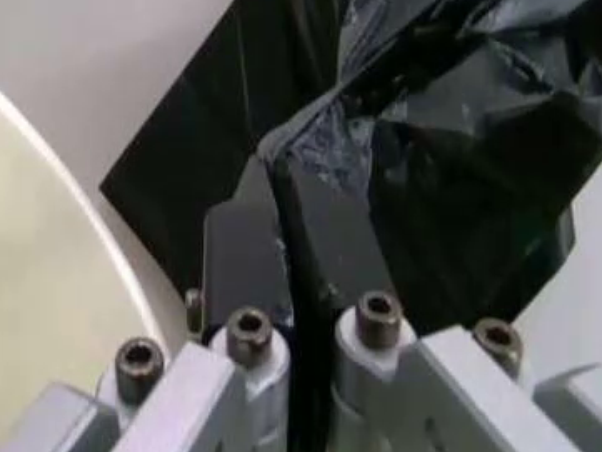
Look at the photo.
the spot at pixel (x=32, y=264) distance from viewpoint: 29.4 cm
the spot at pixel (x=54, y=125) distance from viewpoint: 52.9 cm
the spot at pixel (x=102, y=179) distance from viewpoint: 52.7 cm
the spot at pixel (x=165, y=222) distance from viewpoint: 49.2 cm
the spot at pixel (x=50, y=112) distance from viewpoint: 52.7 cm
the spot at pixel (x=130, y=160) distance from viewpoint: 48.7 cm
